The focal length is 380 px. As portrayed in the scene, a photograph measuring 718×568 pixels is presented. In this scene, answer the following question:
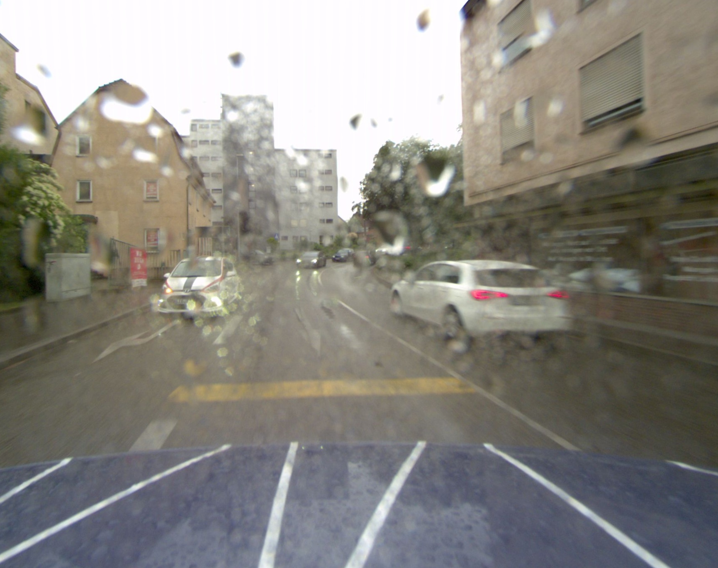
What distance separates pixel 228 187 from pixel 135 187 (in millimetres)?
38732

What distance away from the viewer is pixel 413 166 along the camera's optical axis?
33965mm

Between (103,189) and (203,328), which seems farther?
(103,189)

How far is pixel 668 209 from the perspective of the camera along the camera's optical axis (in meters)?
7.73

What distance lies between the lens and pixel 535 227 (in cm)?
1083

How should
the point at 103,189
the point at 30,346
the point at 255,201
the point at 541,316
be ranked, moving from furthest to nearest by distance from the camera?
the point at 255,201, the point at 103,189, the point at 30,346, the point at 541,316

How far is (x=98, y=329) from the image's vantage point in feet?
24.7

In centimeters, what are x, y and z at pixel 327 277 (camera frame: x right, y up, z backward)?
(-218, 39, -2330)

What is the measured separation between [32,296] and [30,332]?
19.3ft

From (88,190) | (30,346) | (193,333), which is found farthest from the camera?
(88,190)

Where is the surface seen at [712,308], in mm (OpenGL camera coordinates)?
(5594, -344, -7301)

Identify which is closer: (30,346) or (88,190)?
(30,346)

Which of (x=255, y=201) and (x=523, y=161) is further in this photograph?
(x=255, y=201)

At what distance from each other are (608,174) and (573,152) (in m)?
1.22

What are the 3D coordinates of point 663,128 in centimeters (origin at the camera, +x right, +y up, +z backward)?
(522, 278, -749)

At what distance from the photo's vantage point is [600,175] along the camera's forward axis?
8.45 meters

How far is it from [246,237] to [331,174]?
813 inches

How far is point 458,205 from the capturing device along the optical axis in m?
27.1

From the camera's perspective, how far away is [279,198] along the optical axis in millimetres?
60088

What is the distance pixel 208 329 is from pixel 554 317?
649cm

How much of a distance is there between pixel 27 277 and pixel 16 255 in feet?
2.60

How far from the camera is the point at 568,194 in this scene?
9604mm

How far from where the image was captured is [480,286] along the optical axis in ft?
20.5
